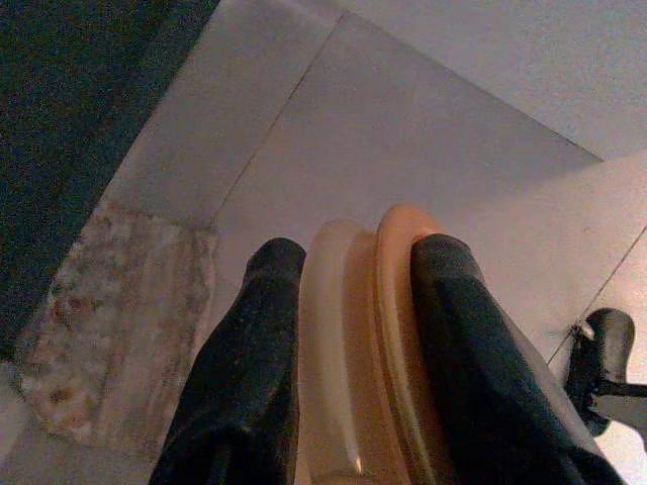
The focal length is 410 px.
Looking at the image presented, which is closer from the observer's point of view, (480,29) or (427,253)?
(427,253)

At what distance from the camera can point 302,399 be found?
63 millimetres

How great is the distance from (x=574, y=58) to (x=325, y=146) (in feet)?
1.214

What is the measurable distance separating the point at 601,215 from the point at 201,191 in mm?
656

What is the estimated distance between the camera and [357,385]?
0.209ft

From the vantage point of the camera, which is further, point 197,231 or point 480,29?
point 197,231

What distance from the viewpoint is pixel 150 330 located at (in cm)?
71.3

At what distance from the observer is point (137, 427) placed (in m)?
0.718

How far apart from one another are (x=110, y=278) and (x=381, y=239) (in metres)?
0.742

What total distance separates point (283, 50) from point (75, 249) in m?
0.501

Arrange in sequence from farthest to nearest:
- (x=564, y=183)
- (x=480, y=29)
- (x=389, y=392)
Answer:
(x=564, y=183) > (x=480, y=29) > (x=389, y=392)

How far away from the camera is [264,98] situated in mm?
697

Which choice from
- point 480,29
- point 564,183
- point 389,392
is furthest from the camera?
point 564,183

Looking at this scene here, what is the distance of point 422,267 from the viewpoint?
0.079m

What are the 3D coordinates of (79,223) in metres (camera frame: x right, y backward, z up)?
(-0.437, -0.711, 0.031)

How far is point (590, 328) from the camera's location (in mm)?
659

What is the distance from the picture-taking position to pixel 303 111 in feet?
2.273

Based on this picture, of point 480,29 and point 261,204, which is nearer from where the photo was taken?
point 480,29

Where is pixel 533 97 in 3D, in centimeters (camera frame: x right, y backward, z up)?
(29.3, -58.3, 20.6)

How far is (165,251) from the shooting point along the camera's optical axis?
70.5 cm

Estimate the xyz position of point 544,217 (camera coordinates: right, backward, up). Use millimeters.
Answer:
(348, -658, 38)

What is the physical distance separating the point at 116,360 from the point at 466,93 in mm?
749

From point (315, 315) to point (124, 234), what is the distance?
2.388 feet
